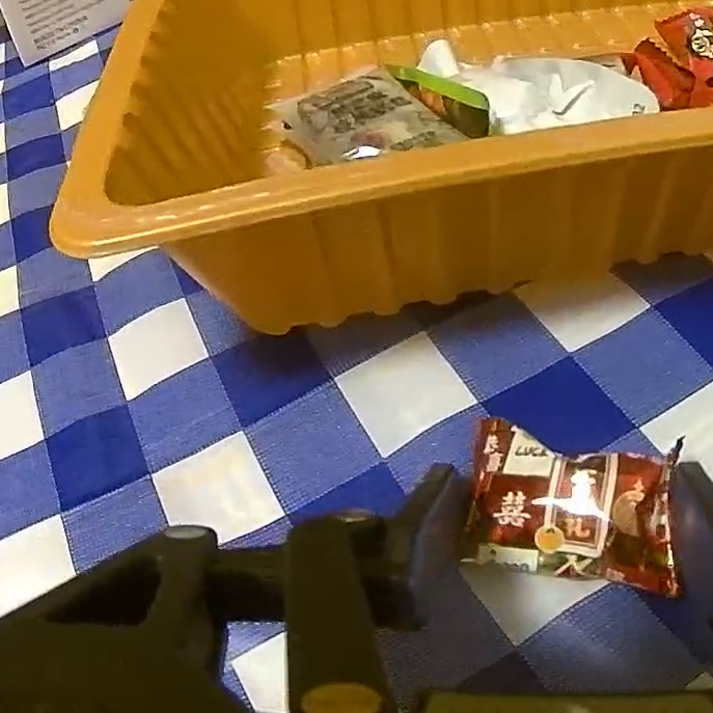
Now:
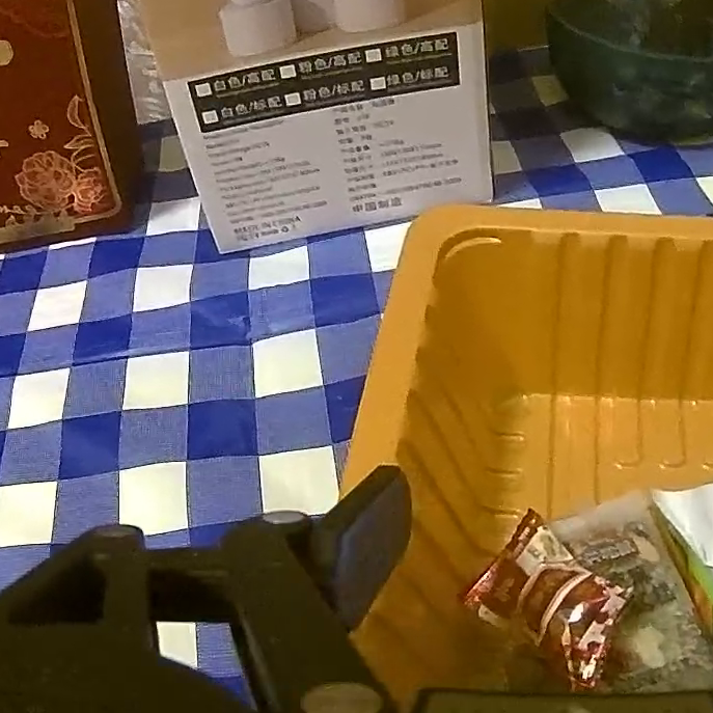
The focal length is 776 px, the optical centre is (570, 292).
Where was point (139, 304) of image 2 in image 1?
out of view
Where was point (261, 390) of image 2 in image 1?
[64, 125]
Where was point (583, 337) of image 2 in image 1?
out of view
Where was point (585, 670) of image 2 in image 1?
[333, 150]
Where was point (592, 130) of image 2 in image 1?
out of view
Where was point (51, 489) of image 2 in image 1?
out of view
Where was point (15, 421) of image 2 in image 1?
out of view
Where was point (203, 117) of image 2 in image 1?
out of view
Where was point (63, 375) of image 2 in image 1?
out of view
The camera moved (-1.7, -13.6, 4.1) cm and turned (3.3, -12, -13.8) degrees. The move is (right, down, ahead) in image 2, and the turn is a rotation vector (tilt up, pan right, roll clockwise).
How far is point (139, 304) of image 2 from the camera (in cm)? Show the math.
Match in image 1: out of view, so can't triangulate
Depth by eye ≈ 30.4 cm
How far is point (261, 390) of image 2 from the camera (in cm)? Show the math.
Match in image 1: (64, 125)
Lens distortion: too large to triangulate
Depth by eye ≈ 28.0 cm
